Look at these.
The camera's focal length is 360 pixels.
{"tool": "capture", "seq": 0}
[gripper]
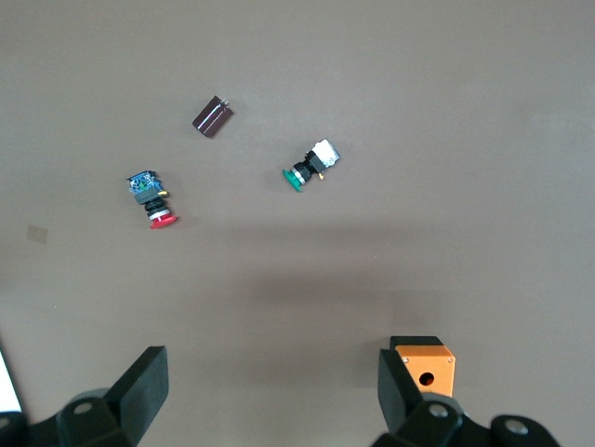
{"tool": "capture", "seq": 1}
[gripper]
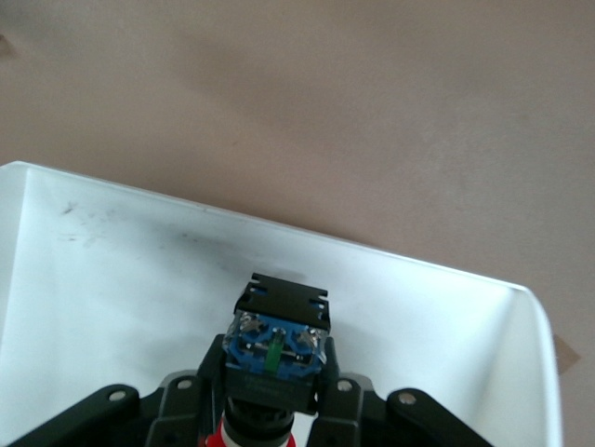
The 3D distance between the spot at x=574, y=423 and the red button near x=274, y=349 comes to 328 millimetres.
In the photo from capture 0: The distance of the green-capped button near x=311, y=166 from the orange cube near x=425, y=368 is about 326 millimetres.
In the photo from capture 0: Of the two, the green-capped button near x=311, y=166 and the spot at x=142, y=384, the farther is the green-capped button near x=311, y=166.
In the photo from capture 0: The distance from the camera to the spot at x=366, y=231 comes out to 537 millimetres.
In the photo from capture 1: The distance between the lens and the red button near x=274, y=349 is 128 millimetres.
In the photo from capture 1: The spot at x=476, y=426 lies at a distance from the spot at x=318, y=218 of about 191 millimetres.
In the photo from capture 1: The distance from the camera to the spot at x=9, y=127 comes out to 337 millimetres.
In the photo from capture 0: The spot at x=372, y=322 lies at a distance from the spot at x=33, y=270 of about 528 millimetres.
